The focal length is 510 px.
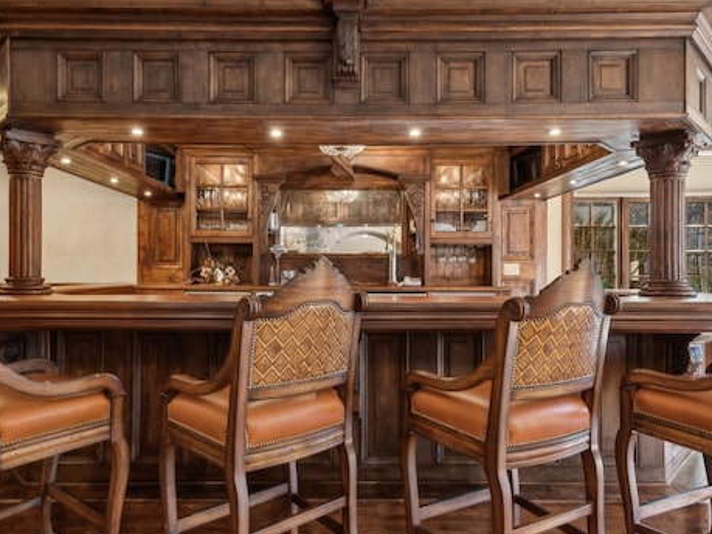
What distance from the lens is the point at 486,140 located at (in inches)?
116

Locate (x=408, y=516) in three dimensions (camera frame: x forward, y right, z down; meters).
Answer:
(1.79, 0.19, 0.90)

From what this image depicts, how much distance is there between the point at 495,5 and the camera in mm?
2358

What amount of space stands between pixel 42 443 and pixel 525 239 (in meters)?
5.52

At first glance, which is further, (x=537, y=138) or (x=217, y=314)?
(x=537, y=138)

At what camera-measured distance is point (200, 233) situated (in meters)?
5.89

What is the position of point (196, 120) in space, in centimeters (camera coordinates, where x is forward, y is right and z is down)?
(253, -78, -71)

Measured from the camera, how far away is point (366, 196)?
6.27m

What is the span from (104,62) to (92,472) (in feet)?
6.41

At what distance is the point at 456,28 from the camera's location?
2.44 m

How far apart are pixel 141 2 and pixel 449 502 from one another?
2.48m

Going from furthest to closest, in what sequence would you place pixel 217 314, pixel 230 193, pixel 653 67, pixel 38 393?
pixel 230 193, pixel 653 67, pixel 217 314, pixel 38 393

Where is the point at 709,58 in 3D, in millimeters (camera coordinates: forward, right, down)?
(2563, 1781, -1047)

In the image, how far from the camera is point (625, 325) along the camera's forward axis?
2.06m

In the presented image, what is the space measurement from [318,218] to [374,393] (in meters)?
4.06

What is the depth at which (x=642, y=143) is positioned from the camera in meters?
2.68

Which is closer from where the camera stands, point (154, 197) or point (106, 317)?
point (106, 317)

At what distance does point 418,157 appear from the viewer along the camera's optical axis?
5.92m

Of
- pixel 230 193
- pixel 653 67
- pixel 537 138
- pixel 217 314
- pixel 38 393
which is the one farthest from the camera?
pixel 230 193

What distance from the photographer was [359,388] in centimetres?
234

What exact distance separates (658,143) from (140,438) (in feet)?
9.76

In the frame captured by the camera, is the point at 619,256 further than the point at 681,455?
Yes

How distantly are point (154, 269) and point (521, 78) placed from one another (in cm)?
496
